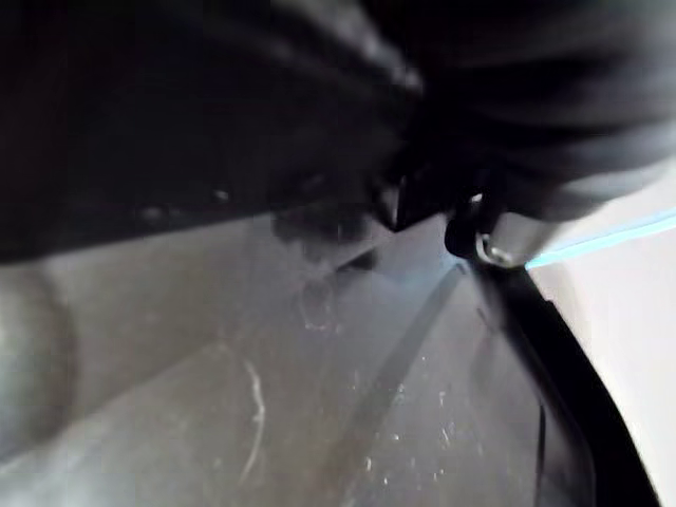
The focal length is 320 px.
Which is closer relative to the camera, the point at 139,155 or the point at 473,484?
the point at 139,155

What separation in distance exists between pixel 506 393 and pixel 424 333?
0.048 m

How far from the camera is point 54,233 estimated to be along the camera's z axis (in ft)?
0.120

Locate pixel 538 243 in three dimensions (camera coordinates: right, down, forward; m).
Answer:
(0.045, -0.004, 0.076)

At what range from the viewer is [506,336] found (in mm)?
135

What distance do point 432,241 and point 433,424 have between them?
61 mm

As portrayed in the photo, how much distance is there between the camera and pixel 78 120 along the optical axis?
0.037 m

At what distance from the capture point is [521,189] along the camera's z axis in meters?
0.063

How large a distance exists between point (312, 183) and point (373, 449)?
2.27 inches

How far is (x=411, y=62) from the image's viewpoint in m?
0.061

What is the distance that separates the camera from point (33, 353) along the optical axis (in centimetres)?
3.2

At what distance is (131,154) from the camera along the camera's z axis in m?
0.042

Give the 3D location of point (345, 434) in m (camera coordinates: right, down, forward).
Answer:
(-0.001, 0.034, 0.062)

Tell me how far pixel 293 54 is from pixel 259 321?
47 mm

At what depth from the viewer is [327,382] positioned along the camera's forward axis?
0.207 feet

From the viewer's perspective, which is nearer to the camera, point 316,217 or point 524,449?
point 316,217

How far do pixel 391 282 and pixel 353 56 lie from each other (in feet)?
0.183

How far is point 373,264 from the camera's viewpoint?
87mm

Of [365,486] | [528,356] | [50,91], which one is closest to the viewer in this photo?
[50,91]

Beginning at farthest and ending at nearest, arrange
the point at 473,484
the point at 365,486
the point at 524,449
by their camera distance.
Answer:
1. the point at 524,449
2. the point at 473,484
3. the point at 365,486

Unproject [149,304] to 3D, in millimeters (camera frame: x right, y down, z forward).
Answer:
(-26, 6, 41)

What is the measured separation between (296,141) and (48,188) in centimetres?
3.9

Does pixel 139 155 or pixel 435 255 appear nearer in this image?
pixel 139 155
